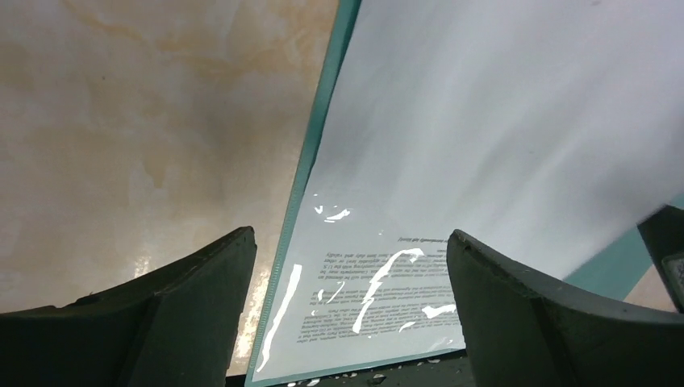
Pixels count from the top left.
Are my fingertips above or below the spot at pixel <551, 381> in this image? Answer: above
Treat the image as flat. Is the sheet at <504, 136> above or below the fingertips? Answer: above
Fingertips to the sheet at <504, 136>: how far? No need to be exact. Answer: roughly 0.13 m
